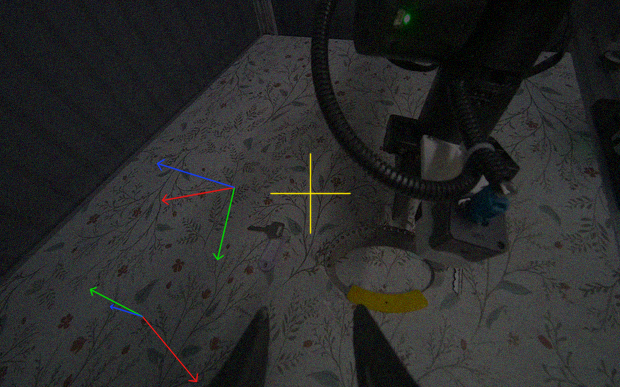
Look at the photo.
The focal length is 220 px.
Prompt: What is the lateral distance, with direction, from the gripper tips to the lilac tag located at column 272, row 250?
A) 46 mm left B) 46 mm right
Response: A)

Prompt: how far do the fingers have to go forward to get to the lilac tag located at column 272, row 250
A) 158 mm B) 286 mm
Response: A)

